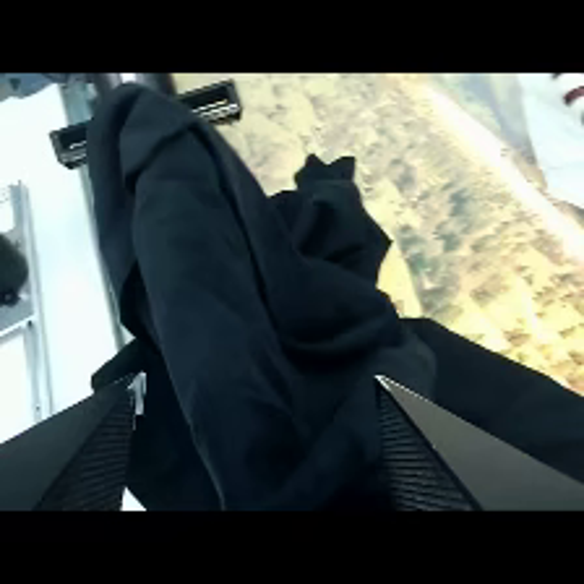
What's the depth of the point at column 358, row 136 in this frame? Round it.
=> About 70 centimeters
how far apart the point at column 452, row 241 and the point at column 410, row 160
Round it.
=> About 13 centimeters
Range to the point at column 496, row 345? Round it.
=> About 48 centimeters
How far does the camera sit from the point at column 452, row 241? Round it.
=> About 56 centimeters
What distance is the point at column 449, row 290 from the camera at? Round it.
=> About 53 centimeters
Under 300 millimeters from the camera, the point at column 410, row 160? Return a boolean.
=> False
